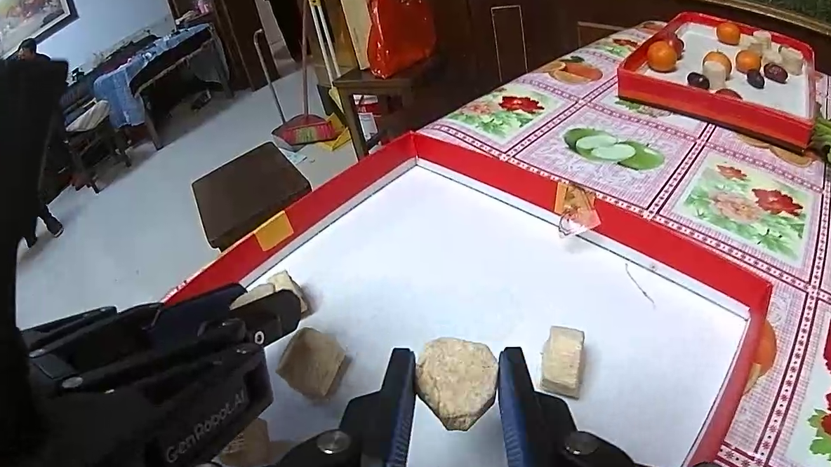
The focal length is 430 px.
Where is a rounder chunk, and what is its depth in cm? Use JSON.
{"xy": [456, 382], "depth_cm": 10.8}
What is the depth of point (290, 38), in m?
3.056
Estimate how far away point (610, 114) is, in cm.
31.9
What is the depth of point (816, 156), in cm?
24.3
